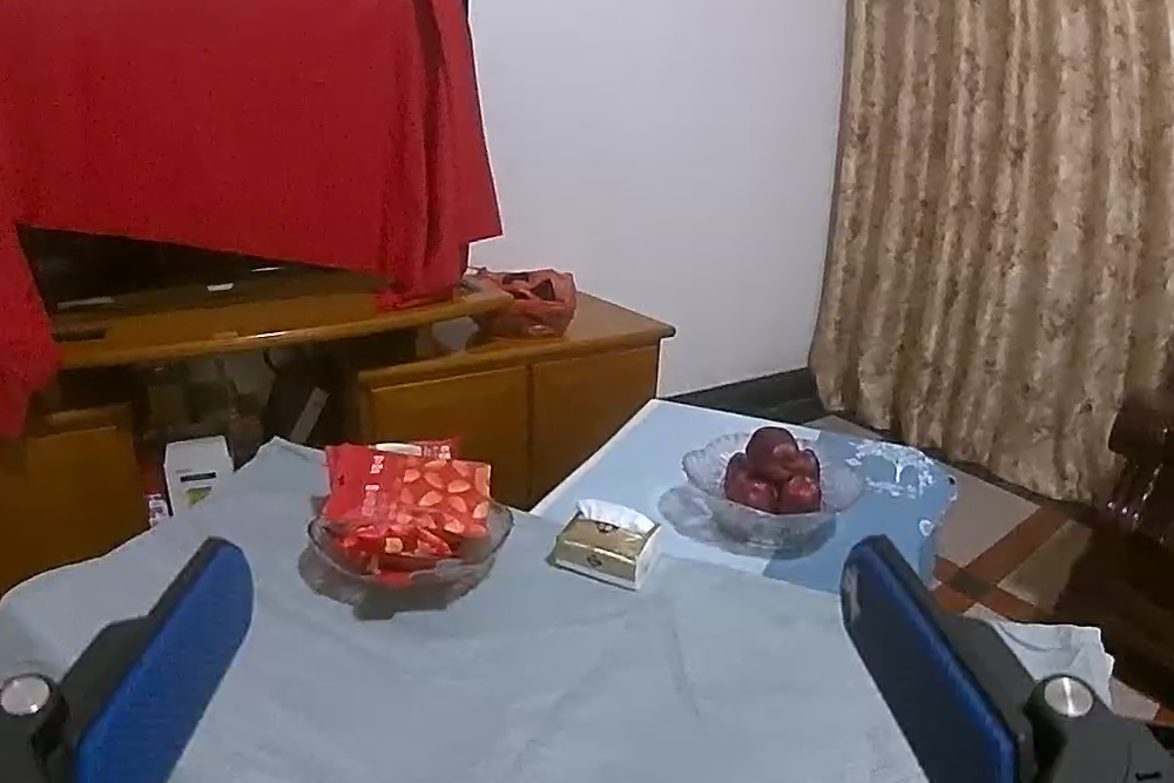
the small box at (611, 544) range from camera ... 89 cm.
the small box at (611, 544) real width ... 13 cm.
